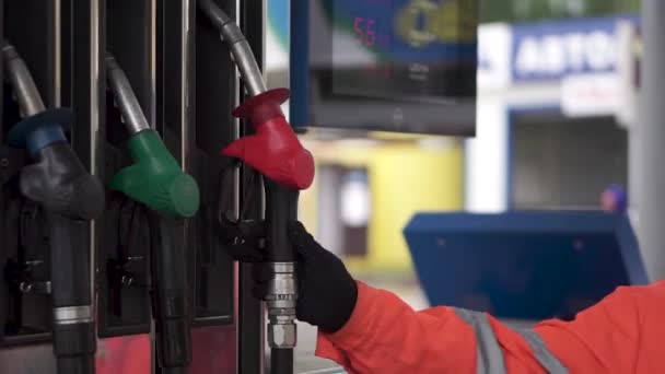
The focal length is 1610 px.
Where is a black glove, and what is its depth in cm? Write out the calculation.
Location: (311, 275)
Endpoints: (223, 222), (352, 311)
Size in the image = √((352 - 223)² + (311 - 222)²) = 157 px
Physical size ≈ 18.6 cm
Distance from the camera = focal length × physical size / size in the image = 1610 × 18.6 / 157 = 190.7 cm
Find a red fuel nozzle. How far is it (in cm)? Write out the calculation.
Location: (272, 142)
Endpoints: (249, 98), (299, 189)
Size in the image = √((299 - 249)² + (189 - 98)²) = 104 px
Physical size ≈ 11.4 cm
Distance from the camera = focal length × physical size / size in the image = 1610 × 11.4 / 104 = 176.5 cm
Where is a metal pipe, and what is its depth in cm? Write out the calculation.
Location: (125, 97)
Endpoints: (106, 54), (140, 131)
Size in the image = √((140 - 106)² + (131 - 54)²) = 84 px
Physical size ≈ 9.3 cm
Distance from the camera = focal length × physical size / size in the image = 1610 × 9.3 / 84 = 178.3 cm
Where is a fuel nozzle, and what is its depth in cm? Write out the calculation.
Location: (149, 158)
Endpoints: (106, 56), (176, 217)
Size in the image = √((176 - 106)² + (217 - 56)²) = 176 px
Physical size ≈ 18.8 cm
Distance from the camera = focal length × physical size / size in the image = 1610 × 18.8 / 176 = 172.0 cm
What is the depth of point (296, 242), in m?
1.817
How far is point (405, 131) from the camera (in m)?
2.368
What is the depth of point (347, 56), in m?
2.221
